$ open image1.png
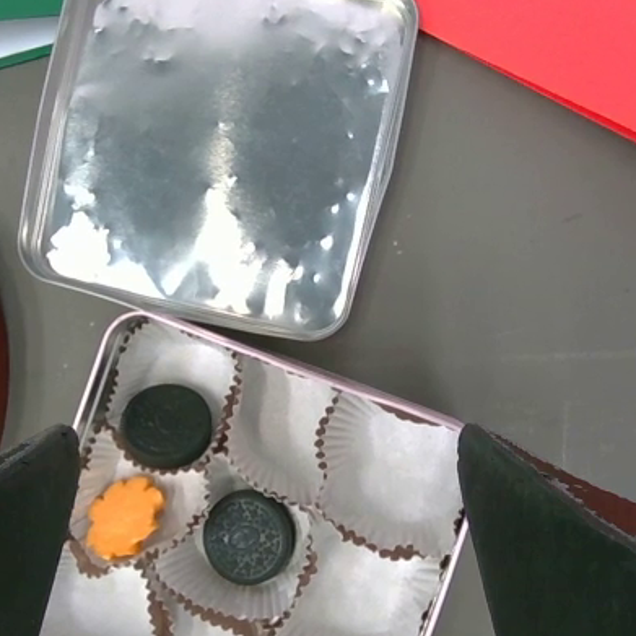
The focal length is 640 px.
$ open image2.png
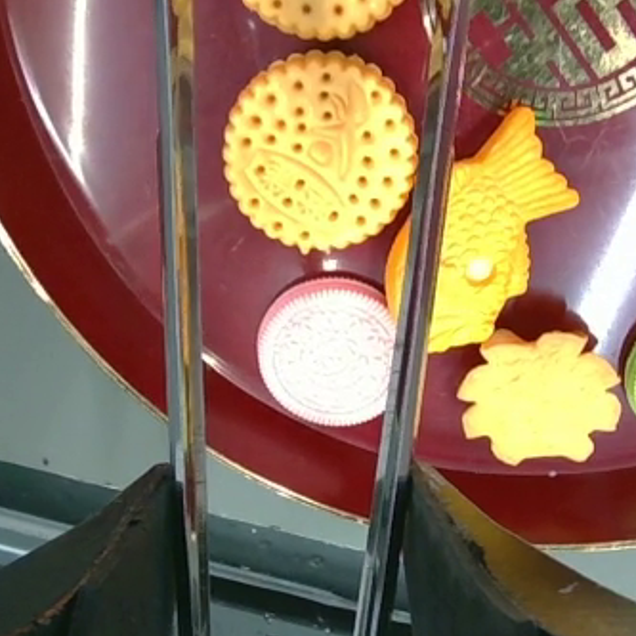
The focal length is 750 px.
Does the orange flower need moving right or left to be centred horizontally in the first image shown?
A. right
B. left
A
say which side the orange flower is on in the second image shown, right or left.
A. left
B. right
B
